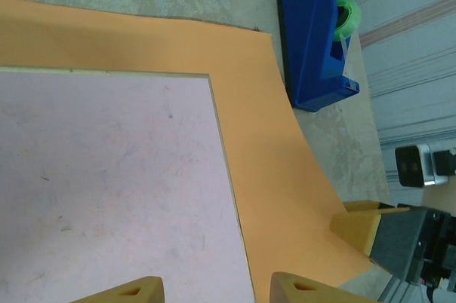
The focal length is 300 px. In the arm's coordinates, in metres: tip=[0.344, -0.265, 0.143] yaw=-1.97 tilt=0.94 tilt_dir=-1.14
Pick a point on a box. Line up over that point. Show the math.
Box: at (311, 64)
Where the gripper would land: (131, 269)
Error right in the image ≈ 0.225 m
Error up in the image ≈ 0.211 m
Image right, in the arm's axes = (cos(yaw), sin(yaw)) = (cos(-1.97), sin(-1.97)) = (-0.389, -0.921)
Image up, in the arm's axes = (-sin(yaw), cos(yaw)) = (0.921, -0.389)
Move = error right · image right + error up · image up = 0.225 · (-0.389, -0.921) + 0.211 · (0.921, -0.389) = (0.107, -0.289) m
Goal = tip + move = (0.344, -0.265) + (0.107, -0.289) = (0.451, -0.554) m
Length of the move = √(0.107² + (-0.289)²) = 0.308 m
Lined up to begin with (within 0.02 m)? 0.308 ≥ 0.02, so no
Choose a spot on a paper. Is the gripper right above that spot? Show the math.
Paper: at (275, 182)
Where the gripper would land: (131, 269)
Error right in the image ≈ 0.207 m
Error up in the image ≈ 0.075 m
Image right, in the arm's axes = (cos(yaw), sin(yaw)) = (cos(-1.97), sin(-1.97)) = (-0.389, -0.921)
Image up, in the arm's axes = (-sin(yaw), cos(yaw)) = (0.921, -0.389)
Move = error right · image right + error up · image up = 0.207 · (-0.389, -0.921) + 0.075 · (0.921, -0.389) = (-0.011, -0.220) m
Goal = tip + move = (0.344, -0.265) + (-0.011, -0.220) = (0.333, -0.485) m
Length of the move = √((-0.011)² + (-0.220)²) = 0.220 m
Lined up (within 0.02 m)? 0.220 ≥ 0.02, so no
